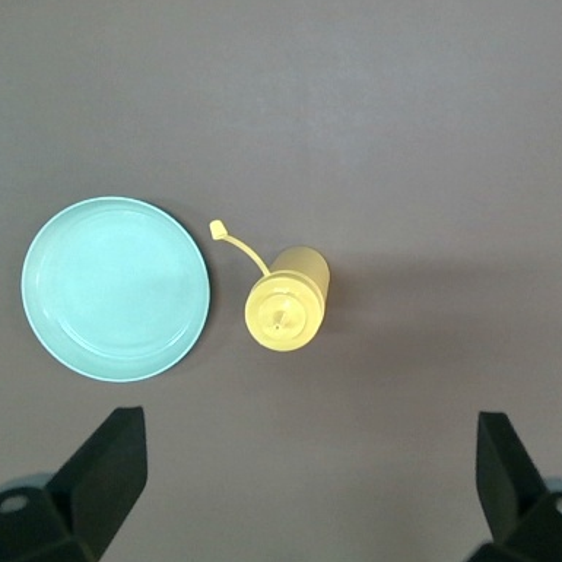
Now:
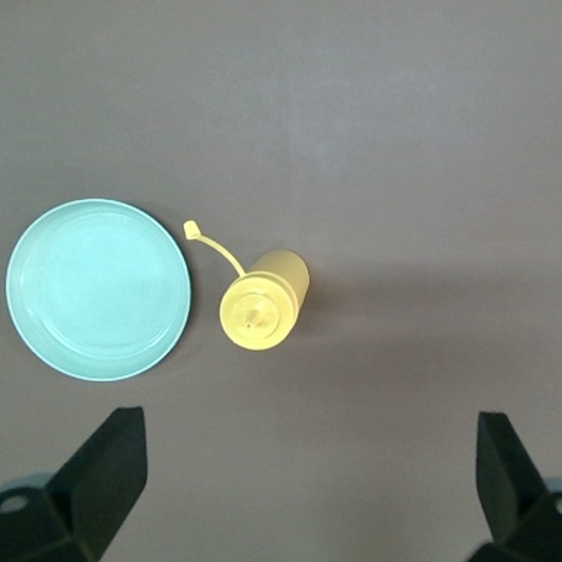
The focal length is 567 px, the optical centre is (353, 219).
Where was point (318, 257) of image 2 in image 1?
[339, 253]
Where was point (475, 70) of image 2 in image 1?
[497, 61]
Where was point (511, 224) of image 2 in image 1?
[535, 217]
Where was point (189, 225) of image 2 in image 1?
[215, 225]
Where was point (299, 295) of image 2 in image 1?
[324, 294]
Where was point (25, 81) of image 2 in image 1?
[37, 76]
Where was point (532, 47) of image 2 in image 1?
[555, 36]
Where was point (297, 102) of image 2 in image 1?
[315, 96]
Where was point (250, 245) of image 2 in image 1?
[269, 242]
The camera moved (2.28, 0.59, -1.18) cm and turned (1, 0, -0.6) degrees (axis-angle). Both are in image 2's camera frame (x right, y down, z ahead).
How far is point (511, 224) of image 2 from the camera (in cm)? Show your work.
Match in image 1: (535, 217)
Lens distortion: small
With the camera's turn undone = (535, 217) rotated by (-1, 0, 0.6) degrees = (535, 229)
Disparity in x = 535 - 511 = 24 px
Pixels from centre = 535 - 353 = 182 px
Depth = (focal length * move right - pixels from centre * move ahead) / disparity = (567 * 2.28 - 182 * (-1.18)) / 24 = (1292.76 - (-214.76)) / 24 = 1507.52 / 24 = 62.8 cm
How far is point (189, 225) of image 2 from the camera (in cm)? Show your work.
Match in image 1: (215, 225)
Lens distortion: small
With the camera's turn undone = (215, 225) rotated by (-1, 0, 0.6) degrees = (215, 233)
Disparity in x = 215 - 189 = 26 px
Pixels from centre = 215 - 353 = -138 px
Depth = (focal length * move right - pixels from centre * move ahead) / disparity = (567 * 2.28 - (-138) * (-1.18)) / 26 = (1292.76 - 162.84) / 26 = 1129.92 / 26 = 43.5 cm
